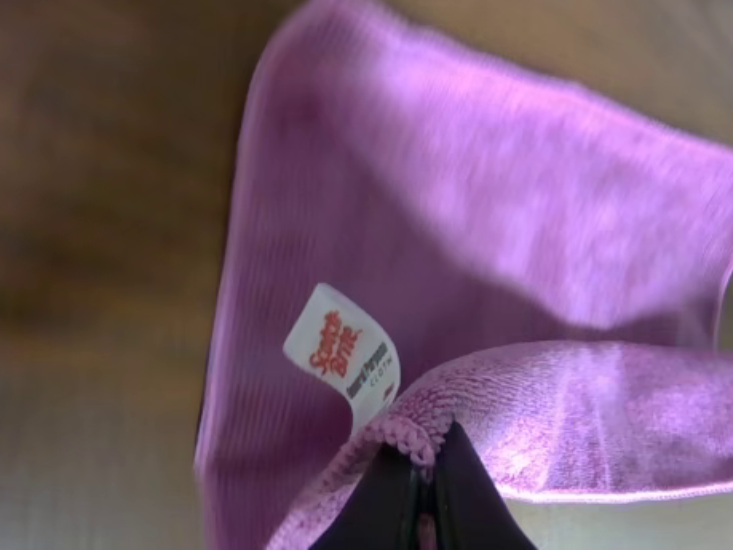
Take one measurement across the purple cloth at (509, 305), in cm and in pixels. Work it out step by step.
Physical size ~ 16.3 cm
Endpoints: (476, 53), (535, 500)
Size in pixels = sqrt((535 - 476)**2 + (500 - 53)**2) = 451 px
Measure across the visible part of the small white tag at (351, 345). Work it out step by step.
Physical size ~ 2.6 cm
Endpoints: (317, 376), (377, 324)
Size in pixels = sqrt((377 - 317)**2 + (376 - 324)**2) = 79 px
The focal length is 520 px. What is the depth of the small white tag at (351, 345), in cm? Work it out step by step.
Depth = focal length * physical size / size in pixels = 520 * 2.6 / 79 = 17.1 cm
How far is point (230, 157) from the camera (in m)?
0.147
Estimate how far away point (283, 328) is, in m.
0.156
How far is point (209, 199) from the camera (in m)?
0.143
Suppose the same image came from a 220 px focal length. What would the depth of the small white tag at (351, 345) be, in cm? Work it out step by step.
Depth = focal length * physical size / size in pixels = 220 * 2.6 / 79 = 7.2 cm
